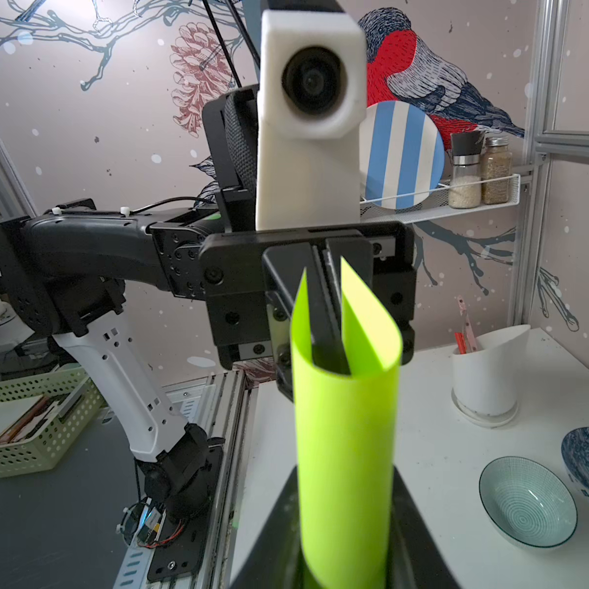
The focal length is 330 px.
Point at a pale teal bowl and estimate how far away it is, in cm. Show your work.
Location: (528, 501)
Edges: (495, 525), (559, 480)
Apparent size = sqrt((559 - 495)^2 + (525 - 480)^2) = 78 px
Actual size: about 10.5 cm
Distance from the camera = focal length * actual size / apparent size = 330 * 10.5 / 78 = 44.4 cm
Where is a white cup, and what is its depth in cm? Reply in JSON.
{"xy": [485, 371], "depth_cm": 54.4}
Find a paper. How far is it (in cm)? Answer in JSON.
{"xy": [4, 414], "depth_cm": 75.5}
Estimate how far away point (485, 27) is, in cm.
62.3
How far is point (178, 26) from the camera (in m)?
0.558
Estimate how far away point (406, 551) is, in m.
0.064
